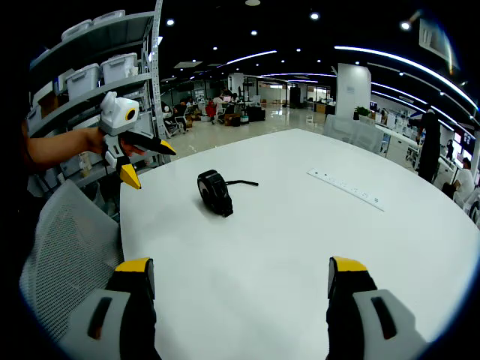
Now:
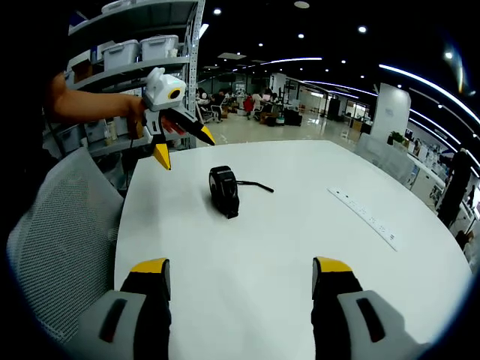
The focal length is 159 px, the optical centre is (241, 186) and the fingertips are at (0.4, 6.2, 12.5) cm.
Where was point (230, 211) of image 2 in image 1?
[226, 210]
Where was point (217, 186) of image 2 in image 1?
[209, 189]
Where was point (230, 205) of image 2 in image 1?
[224, 204]
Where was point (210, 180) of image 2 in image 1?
[199, 186]
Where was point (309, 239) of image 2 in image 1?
[302, 223]
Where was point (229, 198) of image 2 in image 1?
[221, 198]
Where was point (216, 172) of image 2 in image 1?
[204, 177]
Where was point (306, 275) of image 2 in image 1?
[306, 258]
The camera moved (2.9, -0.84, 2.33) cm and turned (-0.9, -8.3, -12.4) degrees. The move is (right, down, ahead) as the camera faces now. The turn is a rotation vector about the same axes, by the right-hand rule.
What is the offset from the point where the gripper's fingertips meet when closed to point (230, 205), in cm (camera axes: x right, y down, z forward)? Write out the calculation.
In image 1: (224, 204)
Lens distortion: small
With the camera's turn undone = (224, 204) rotated by (0.9, 8.3, 12.4) degrees = (244, 200)
Disparity in x = 244 - 230 = 14 px
Pixels from centre = 244 - 241 = 3 px
Depth = (focal length * move right - pixels from centre * move ahead) / disparity = (159 * 2.9 - 3 * 2.33) / 14 = (461.1 - 6.99) / 14 = 454.11 / 14 = 32.4 cm
Right of the camera: about -2.3 cm
Down from the camera: about 3.7 cm
From the fingertips = (right, down, depth) - fingertips = (-2.3, 3.7, 32.4) - (0.4, 6.2, 12.5) = (-2.7, -2.5, 19.9) cm
Between the fingers? no
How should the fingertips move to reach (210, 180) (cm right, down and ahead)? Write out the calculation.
In image 1: (199, 186)
Lens distortion: small
With the camera's turn undone = (199, 186) rotated by (0.9, 8.3, 12.4) degrees = (224, 177)
Disparity in x = 224 - 210 = 14 px
Pixels from centre = 224 - 241 = -17 px
Depth = (focal length * move right - pixels from centre * move ahead) / disparity = (159 * 2.9 - (-17) * 2.33) / 14 = (461.1 - (-39.61)) / 14 = 500.71 / 14 = 35.8 cm
Right of the camera: about -7.2 cm
Down from the camera: about -1.5 cm
From the fingertips = (right, down, depth) - fingertips = (-7.2, -1.5, 35.8) - (0.4, 6.2, 12.5) = (-7.6, -7.7, 23.3) cm
Between the fingers? no
